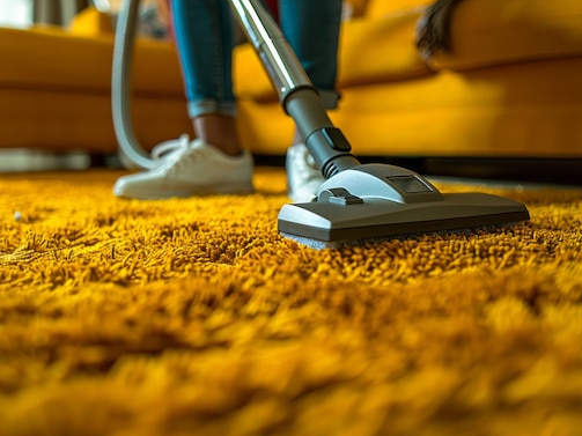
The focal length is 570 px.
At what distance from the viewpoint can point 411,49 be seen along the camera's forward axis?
1.35 meters

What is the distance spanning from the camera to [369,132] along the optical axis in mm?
1541

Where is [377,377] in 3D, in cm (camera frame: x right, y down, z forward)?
(4, 8, 28)

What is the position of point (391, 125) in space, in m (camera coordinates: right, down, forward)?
(0.26, -0.24, 1.48)

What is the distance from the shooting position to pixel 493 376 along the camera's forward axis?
0.28 metres

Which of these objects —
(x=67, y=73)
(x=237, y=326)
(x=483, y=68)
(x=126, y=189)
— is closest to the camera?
(x=237, y=326)

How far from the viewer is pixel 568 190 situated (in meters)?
1.18

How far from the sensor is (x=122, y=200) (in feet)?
3.36

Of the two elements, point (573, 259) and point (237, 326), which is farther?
point (573, 259)

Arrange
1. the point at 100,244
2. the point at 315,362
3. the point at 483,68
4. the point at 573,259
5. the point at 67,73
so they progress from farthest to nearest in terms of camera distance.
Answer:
the point at 67,73 > the point at 483,68 > the point at 100,244 > the point at 573,259 > the point at 315,362

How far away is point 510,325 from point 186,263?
0.28 metres

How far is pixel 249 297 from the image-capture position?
41cm

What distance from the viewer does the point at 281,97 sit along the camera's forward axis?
2.46 ft

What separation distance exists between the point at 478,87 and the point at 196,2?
0.63 m

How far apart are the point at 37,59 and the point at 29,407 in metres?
1.73

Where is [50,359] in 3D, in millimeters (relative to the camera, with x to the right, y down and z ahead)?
(-129, 75, 307)

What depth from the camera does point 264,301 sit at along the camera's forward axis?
394 millimetres

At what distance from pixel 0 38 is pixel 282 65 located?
1.30 metres

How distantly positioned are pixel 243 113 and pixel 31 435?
1.86 m

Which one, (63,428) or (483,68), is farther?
(483,68)

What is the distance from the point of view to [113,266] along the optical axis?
1.62 ft

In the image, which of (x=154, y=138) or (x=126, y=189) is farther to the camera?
(x=154, y=138)

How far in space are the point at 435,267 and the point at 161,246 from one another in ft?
0.91
